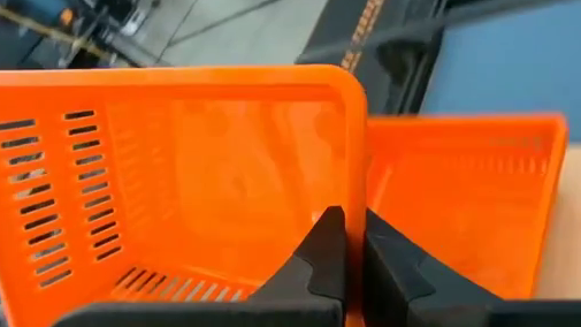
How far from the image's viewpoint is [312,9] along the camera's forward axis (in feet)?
8.206

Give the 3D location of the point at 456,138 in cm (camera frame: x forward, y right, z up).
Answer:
(22.9, 10.5, 1.6)

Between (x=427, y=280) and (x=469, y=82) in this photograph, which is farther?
(x=469, y=82)

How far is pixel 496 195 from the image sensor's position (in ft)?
0.692

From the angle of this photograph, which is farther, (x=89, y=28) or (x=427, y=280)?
(x=89, y=28)

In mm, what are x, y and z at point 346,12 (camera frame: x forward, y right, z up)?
(2179, 336, 894)

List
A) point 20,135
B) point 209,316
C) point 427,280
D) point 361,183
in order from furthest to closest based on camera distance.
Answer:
1. point 20,135
2. point 361,183
3. point 427,280
4. point 209,316

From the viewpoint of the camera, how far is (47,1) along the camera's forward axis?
2189 millimetres

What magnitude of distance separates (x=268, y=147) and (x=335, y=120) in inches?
1.38

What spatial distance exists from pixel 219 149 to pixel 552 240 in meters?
0.203

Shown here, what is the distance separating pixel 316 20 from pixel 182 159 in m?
2.397

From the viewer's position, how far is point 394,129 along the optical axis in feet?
0.827

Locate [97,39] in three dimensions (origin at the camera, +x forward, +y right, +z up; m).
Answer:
(2.294, -1.151, 0.740)

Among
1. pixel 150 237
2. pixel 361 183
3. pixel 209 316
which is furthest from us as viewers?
pixel 150 237

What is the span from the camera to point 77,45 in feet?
7.356

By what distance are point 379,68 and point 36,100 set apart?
0.374 metres

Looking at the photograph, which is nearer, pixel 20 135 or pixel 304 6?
pixel 20 135

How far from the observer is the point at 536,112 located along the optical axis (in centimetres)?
30.0

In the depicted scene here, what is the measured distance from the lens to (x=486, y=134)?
0.212m

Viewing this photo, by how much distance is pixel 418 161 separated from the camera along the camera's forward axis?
0.257m

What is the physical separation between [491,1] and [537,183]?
0.281m

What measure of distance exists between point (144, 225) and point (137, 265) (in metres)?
0.021

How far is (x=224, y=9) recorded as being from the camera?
3.634 meters
